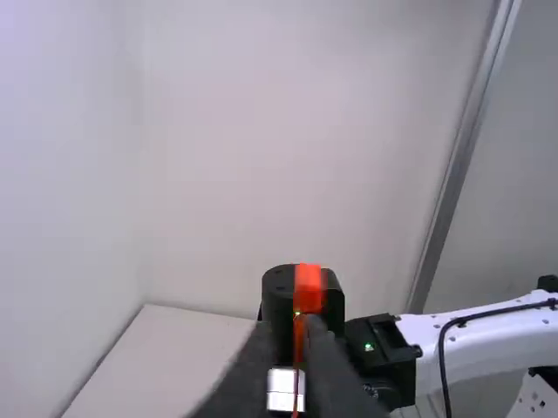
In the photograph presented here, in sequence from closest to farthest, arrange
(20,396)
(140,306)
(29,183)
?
1. (29,183)
2. (20,396)
3. (140,306)

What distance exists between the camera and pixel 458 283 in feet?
3.131

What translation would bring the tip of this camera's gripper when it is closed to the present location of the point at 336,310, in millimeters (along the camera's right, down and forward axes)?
(42, 51, 200)

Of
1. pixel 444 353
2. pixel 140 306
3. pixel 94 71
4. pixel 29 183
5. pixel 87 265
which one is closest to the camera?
pixel 444 353

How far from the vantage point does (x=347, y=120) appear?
2.724 ft

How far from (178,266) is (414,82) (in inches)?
31.29

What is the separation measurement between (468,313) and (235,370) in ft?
1.156

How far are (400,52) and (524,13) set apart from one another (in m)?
0.259

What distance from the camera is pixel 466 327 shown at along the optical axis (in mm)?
330

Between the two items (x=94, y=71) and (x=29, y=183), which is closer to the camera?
(x=29, y=183)

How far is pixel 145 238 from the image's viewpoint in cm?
96.4

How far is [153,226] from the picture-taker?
37.47 inches

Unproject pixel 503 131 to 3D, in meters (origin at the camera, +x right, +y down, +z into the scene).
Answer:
(0.521, -0.193, 0.810)

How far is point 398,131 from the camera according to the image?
0.832 metres

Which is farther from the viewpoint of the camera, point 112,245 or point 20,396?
point 112,245

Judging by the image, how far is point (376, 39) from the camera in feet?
2.509

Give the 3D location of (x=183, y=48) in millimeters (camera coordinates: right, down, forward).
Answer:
(-242, -386, 794)

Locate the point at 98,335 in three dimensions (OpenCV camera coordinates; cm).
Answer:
(-44.2, 29.1, 79.4)

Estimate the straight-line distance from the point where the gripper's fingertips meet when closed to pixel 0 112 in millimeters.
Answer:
560

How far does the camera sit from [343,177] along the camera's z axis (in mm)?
878

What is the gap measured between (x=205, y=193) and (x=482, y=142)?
2.330ft

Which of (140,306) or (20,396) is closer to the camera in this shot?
(20,396)

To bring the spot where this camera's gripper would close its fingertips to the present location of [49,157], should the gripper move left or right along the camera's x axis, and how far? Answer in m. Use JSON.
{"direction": "left", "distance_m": 0.393}

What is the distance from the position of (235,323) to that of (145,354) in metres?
0.260

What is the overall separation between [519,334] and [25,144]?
0.679m

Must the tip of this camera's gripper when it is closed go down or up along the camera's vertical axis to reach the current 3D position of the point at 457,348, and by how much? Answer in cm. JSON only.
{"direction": "down", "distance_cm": 9.4}

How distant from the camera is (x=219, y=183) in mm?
901
